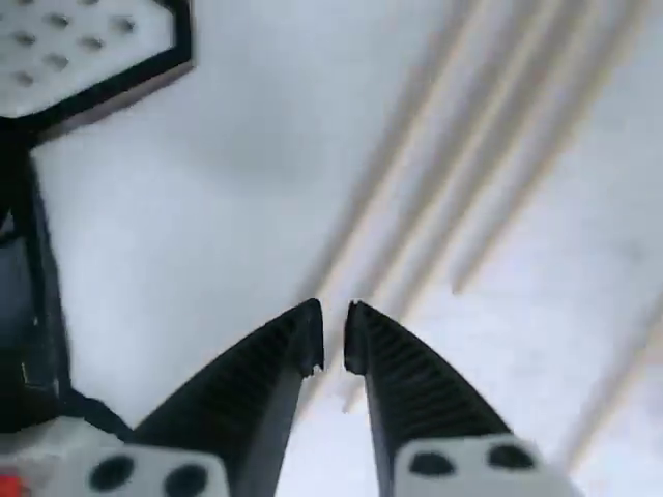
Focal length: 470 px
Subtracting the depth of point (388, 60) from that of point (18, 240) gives 2.4cm.
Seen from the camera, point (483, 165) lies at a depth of 14.0cm.
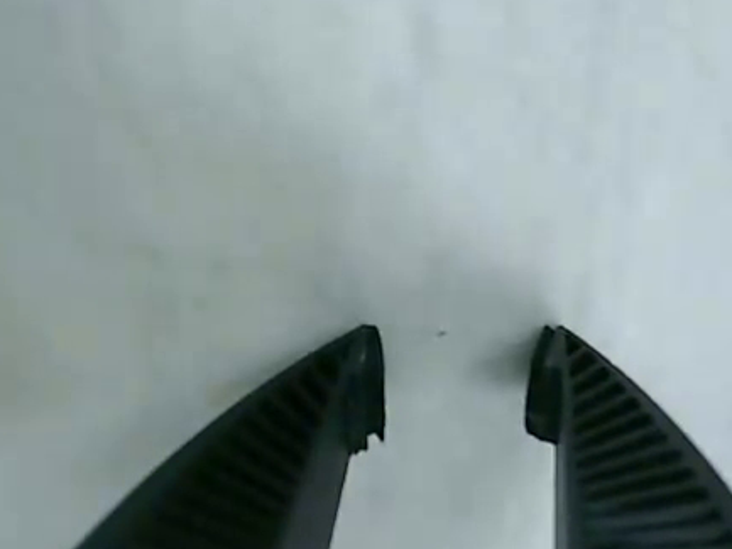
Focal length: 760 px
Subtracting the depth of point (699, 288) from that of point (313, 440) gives -2.1cm.
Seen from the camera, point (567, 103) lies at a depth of 11.4cm.
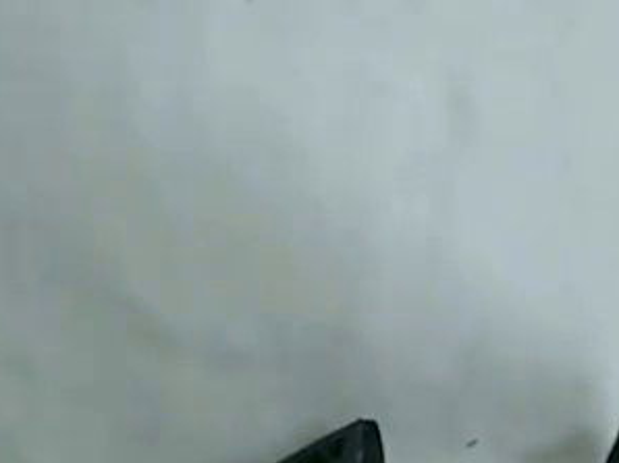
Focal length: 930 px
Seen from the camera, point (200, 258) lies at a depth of 13.4cm.
